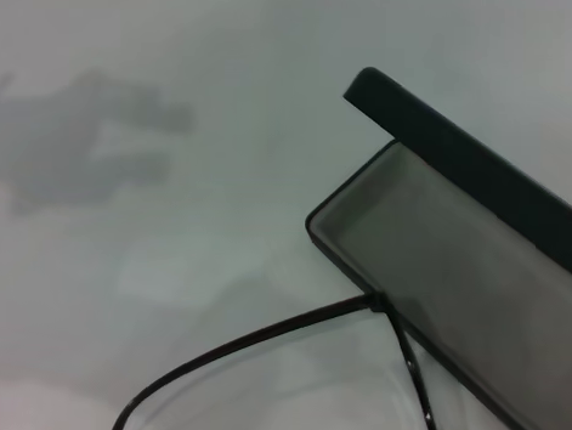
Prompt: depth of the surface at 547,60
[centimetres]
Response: 35.8 centimetres

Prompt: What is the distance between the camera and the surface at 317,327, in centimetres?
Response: 32.0 centimetres

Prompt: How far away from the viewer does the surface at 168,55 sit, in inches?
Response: 16.1 inches

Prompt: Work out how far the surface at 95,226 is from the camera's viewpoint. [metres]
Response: 0.366 metres

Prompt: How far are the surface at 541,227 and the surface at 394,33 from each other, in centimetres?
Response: 17.5 centimetres

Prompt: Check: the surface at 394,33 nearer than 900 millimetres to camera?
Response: yes

